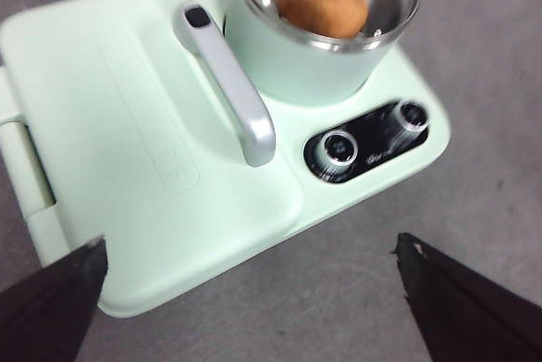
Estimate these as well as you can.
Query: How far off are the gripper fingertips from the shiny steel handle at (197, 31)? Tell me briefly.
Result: From the end effector fingertips to the shiny steel handle at (197, 31) it is 0.23 metres.
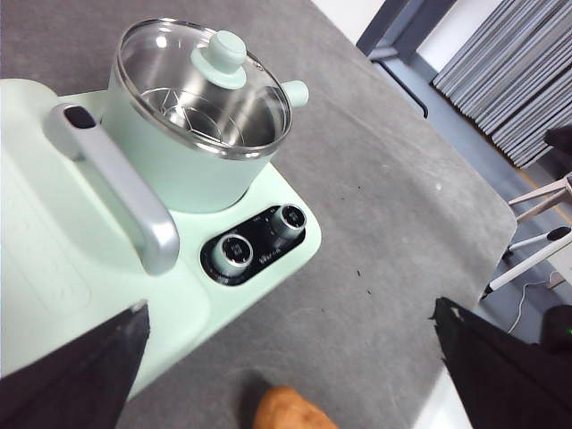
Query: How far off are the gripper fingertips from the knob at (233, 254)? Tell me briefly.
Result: From the end effector fingertips to the knob at (233, 254) it is 0.23 metres.
